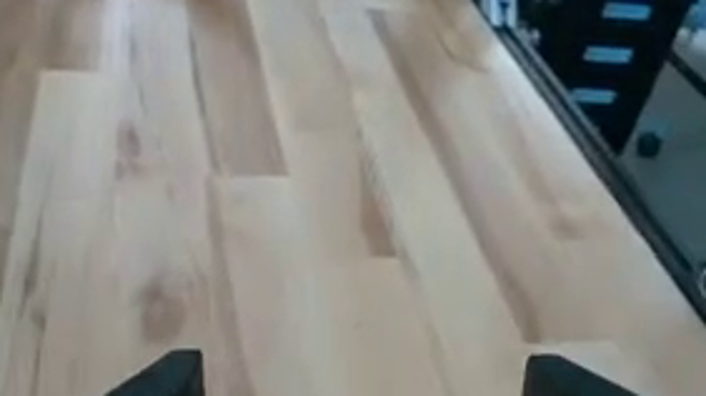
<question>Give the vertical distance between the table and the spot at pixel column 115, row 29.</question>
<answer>roughly 0.000m</answer>
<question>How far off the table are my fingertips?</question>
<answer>roughly 0.160m</answer>
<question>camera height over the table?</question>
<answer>roughly 0.243m</answer>
